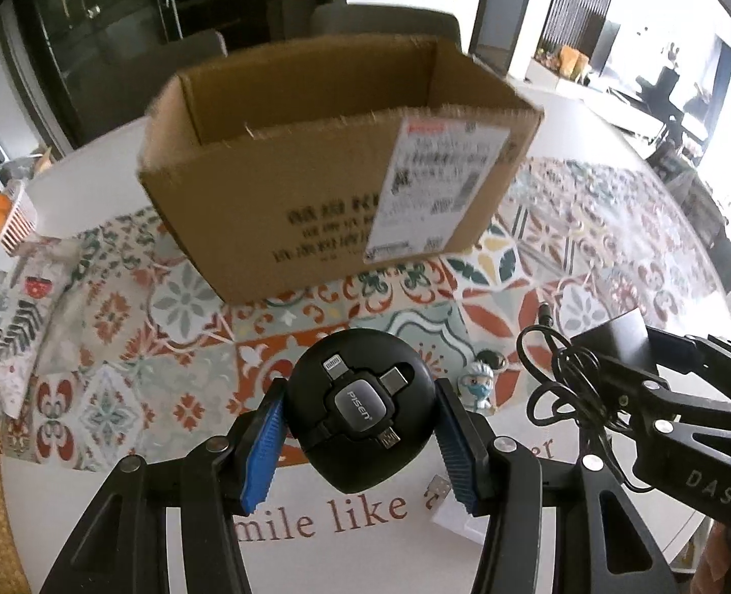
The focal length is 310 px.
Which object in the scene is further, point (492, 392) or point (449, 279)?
point (449, 279)

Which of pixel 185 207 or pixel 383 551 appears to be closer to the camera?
pixel 185 207

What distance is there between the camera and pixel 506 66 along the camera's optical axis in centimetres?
214.9

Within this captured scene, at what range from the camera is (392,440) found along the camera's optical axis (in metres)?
0.10

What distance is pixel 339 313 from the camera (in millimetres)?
249

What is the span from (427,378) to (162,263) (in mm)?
280

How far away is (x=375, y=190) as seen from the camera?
17.5 centimetres

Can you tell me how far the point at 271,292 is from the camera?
240mm

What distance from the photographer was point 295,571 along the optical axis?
154 mm

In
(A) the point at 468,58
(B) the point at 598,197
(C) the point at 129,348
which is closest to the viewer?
(A) the point at 468,58

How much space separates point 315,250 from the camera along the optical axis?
0.21 metres

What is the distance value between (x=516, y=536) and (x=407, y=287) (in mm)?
227

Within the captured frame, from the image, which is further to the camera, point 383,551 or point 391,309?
point 391,309

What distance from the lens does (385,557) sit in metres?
0.16

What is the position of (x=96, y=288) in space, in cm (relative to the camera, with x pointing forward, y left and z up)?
(24.7, 29.2, 1.3)

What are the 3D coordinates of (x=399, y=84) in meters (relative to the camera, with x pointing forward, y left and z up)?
(0.248, -0.033, 0.204)

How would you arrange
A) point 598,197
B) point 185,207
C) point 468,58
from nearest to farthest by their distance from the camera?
point 185,207
point 468,58
point 598,197

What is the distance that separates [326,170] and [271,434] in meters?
0.12

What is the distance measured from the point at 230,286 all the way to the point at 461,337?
18.3 centimetres

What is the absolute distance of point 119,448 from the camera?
18.0 cm

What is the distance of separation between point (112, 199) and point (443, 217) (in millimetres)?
420

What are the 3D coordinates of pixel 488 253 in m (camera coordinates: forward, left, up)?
(0.284, -0.118, 0.042)

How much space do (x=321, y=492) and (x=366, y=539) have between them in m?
0.05
